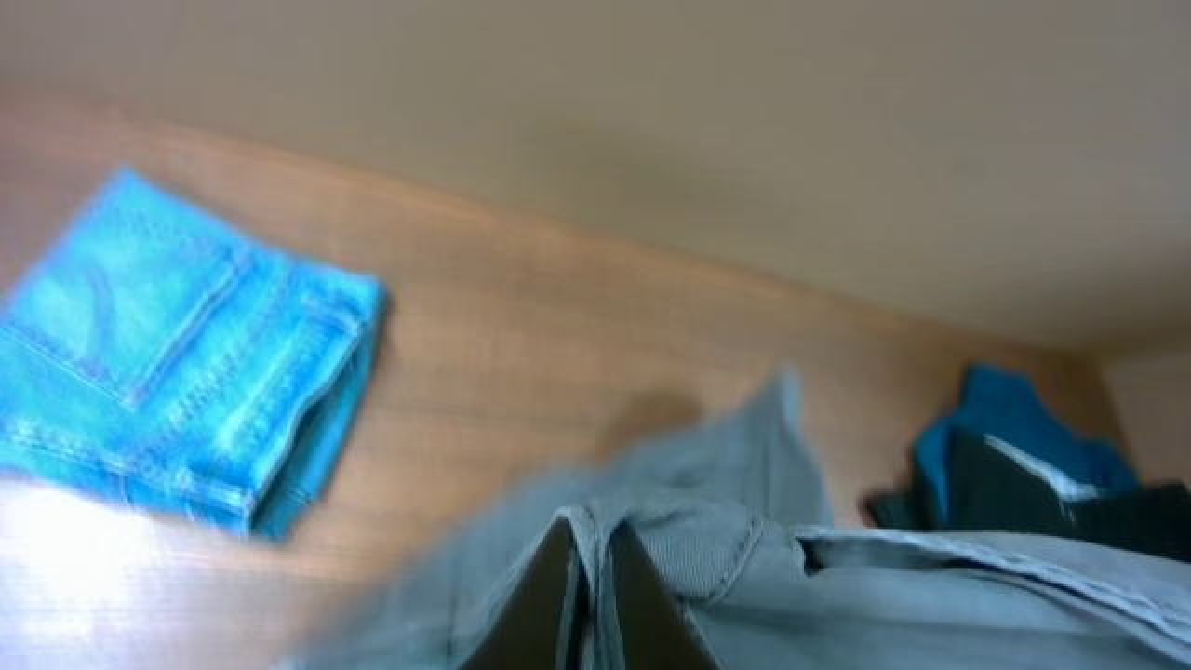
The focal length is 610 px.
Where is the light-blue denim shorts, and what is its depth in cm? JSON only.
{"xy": [188, 341], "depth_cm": 44.6}
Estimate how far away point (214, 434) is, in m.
0.428
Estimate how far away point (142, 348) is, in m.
0.433
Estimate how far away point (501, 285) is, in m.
0.616
